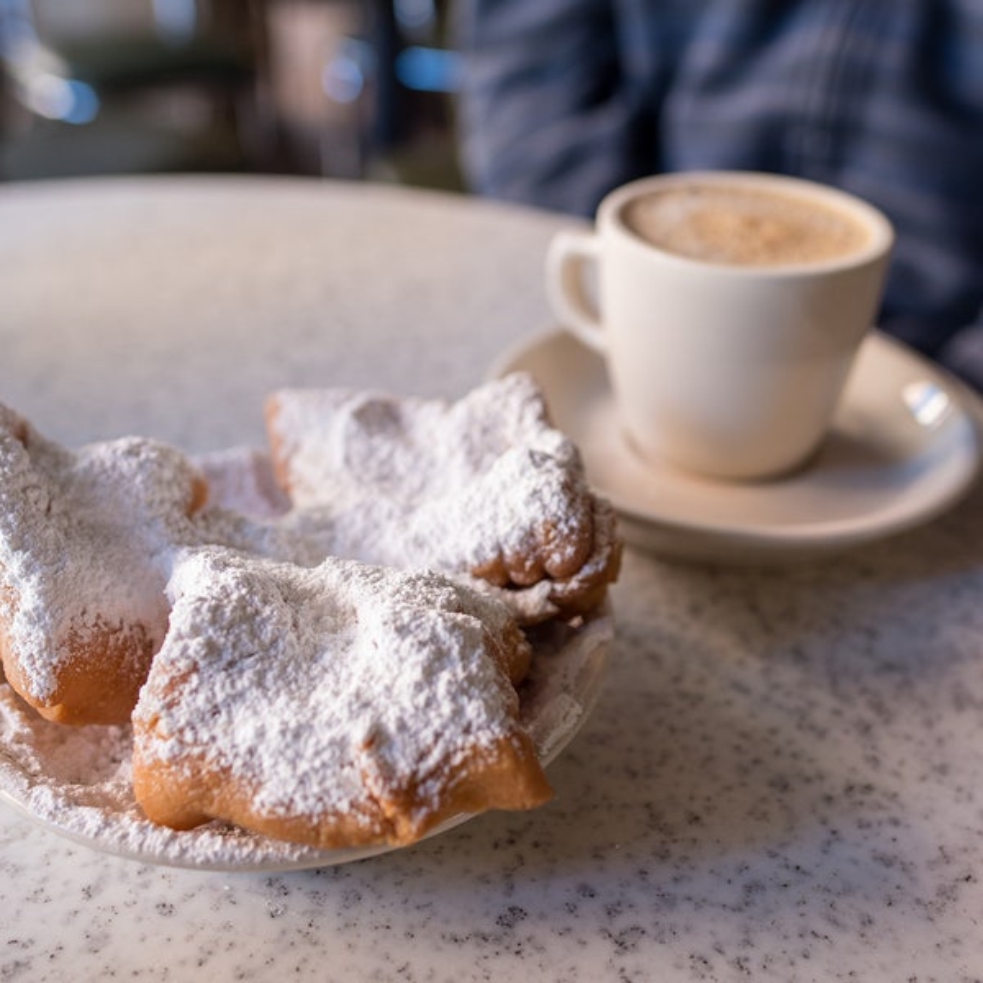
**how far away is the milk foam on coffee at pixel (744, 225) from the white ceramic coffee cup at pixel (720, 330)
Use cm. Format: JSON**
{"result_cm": 4.3}

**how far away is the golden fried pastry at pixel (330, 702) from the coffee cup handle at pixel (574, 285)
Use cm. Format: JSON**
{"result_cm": 22.8}

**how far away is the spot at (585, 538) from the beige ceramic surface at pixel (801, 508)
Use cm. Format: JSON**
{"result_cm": 12.3}

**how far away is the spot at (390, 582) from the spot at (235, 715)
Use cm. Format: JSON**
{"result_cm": 4.6}

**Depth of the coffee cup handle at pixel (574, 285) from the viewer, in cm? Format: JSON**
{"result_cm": 52.9}

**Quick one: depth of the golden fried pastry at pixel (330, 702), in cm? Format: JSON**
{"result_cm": 34.1}

